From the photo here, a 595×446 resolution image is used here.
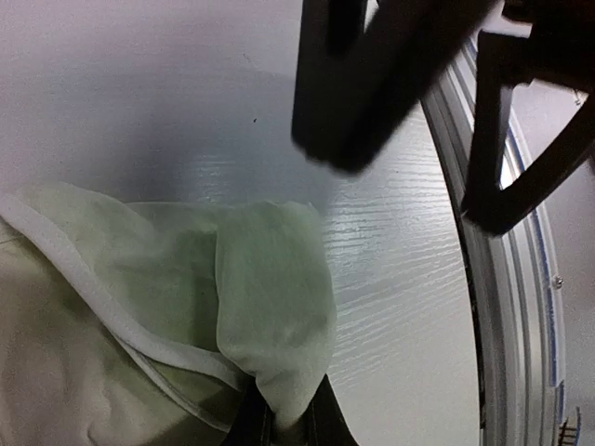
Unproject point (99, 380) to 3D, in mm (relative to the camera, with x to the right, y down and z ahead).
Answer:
(-59, 51, 78)

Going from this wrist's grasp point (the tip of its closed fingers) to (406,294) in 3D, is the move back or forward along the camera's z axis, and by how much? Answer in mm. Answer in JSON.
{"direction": "forward", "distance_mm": 44}

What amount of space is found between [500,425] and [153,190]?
0.245 m

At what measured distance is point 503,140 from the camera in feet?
0.301

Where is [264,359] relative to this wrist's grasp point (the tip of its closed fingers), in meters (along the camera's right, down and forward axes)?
(-0.006, -0.016, -0.017)

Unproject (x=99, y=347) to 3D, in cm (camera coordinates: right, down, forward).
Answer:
(-5.9, 4.0, 8.1)

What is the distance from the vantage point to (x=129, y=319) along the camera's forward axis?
83mm

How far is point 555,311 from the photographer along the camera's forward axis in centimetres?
17.4

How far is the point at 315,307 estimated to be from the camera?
0.081 meters

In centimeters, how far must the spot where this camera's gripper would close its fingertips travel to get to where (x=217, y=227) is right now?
5.5

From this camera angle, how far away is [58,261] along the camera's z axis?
0.256ft

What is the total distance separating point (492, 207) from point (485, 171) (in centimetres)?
1.3

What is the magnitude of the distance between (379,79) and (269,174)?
0.289ft

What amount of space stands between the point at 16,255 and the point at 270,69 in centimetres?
12.8

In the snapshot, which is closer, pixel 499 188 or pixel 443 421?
pixel 499 188

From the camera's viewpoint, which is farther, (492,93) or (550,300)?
(550,300)

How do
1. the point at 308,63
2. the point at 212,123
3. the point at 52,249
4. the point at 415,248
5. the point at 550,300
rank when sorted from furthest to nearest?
the point at 550,300 > the point at 415,248 > the point at 212,123 > the point at 52,249 > the point at 308,63

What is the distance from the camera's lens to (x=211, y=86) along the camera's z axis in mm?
122

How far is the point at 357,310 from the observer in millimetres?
124

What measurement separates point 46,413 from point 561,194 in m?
0.393

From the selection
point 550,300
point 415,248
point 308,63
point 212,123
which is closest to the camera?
point 308,63

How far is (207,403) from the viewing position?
86 mm

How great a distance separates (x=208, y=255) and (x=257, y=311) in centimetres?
2.8

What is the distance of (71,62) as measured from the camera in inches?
3.88

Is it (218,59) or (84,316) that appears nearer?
(84,316)

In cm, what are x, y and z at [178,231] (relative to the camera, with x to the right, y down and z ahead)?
(-3.6, 0.5, 9.9)

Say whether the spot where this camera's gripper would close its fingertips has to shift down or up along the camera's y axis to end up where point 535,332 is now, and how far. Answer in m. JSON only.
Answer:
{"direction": "down", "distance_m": 0.026}
